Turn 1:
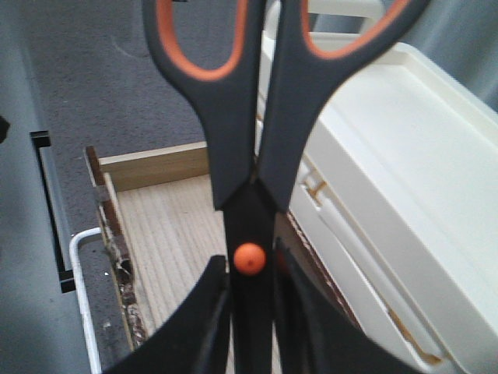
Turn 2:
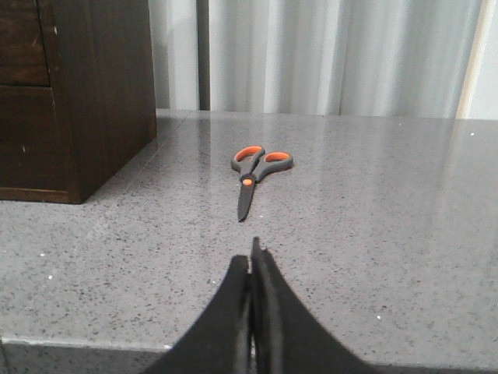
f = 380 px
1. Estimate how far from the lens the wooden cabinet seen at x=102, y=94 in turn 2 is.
Close to 40.5 cm.
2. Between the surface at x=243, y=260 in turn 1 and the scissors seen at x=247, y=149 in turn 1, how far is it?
I get 3.0 cm.
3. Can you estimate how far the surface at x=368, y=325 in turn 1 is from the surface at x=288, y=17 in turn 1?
That's roughly 27.9 cm.
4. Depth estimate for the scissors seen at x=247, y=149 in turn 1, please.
Estimated at 9.7 cm.
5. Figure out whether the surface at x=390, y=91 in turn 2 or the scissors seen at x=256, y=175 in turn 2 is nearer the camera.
Going with the scissors seen at x=256, y=175 in turn 2.
